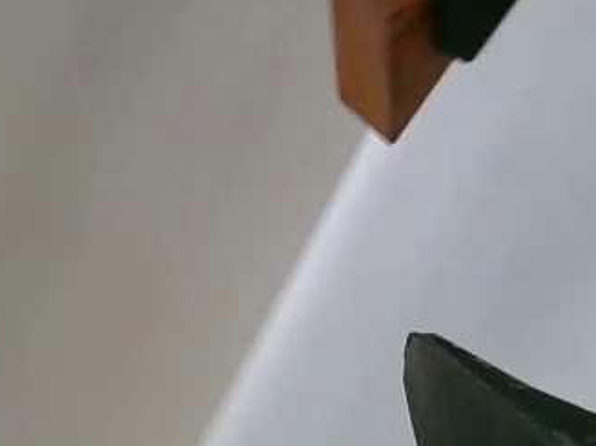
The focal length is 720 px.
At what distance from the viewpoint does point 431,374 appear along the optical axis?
134 mm

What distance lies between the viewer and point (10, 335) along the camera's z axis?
58.9 cm

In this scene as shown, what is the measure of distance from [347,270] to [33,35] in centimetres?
32.4

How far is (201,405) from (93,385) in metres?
0.114

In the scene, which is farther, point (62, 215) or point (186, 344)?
point (186, 344)

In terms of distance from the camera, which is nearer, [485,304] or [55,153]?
[485,304]

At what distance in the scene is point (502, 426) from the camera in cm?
10.1

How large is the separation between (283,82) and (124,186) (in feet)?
0.554

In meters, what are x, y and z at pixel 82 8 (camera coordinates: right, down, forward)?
(-0.168, -0.168, 0.551)

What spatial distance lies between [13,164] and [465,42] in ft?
1.496

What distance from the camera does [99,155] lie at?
586 mm

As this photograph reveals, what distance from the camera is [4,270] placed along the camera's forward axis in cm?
57.3

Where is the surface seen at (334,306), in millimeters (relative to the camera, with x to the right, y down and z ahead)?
(30, 74, 627)

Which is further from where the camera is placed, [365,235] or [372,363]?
[365,235]

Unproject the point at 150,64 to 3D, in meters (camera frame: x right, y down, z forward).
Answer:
(-0.122, -0.130, 0.587)

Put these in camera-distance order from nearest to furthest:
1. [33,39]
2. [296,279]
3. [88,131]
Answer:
[33,39]
[88,131]
[296,279]

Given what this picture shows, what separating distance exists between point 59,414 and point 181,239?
198 mm

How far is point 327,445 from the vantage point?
564mm

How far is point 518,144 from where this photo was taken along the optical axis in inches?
21.41

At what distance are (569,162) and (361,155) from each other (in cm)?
22.6

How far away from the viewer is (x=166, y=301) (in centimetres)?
65.0

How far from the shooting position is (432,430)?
13.2 cm

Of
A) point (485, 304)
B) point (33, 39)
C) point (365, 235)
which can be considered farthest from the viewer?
point (365, 235)
